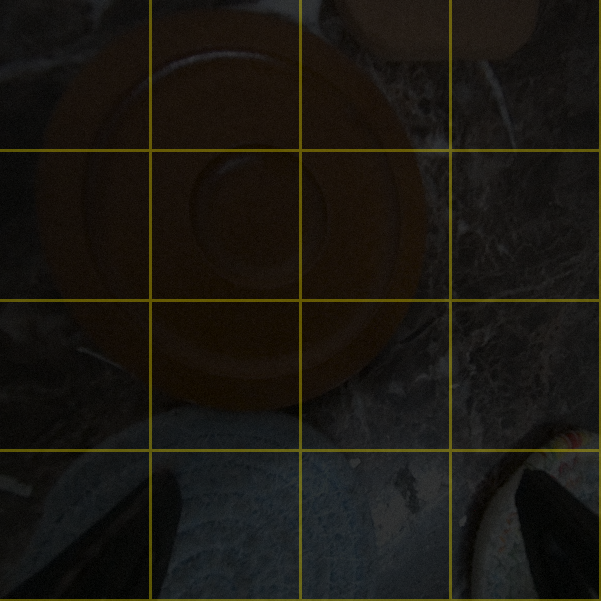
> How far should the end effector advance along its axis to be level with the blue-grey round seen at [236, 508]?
About 0.5 centimetres
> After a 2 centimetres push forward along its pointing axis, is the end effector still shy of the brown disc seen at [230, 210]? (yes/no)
Yes
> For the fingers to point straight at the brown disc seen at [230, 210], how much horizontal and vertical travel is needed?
3.5 centimetres to the left, 6.2 centimetres up
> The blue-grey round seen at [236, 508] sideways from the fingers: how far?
3.4 centimetres to the left
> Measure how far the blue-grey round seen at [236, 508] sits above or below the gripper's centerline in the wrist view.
1.4 centimetres down
